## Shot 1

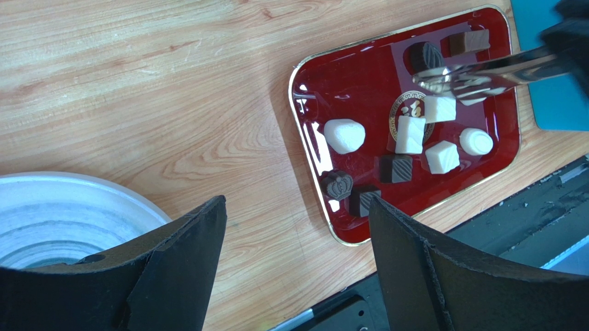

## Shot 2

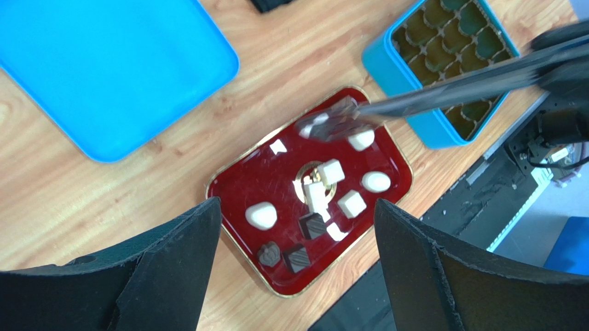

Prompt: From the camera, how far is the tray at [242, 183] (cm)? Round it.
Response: 34cm.

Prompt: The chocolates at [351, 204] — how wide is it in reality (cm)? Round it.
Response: About 3cm across.

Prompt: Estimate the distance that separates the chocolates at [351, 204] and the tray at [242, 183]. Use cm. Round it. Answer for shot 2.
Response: About 14cm apart.

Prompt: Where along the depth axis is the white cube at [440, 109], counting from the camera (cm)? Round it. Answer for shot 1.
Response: It's roughly 28cm from the lens.

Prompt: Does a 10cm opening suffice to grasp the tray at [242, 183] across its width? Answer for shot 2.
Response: no

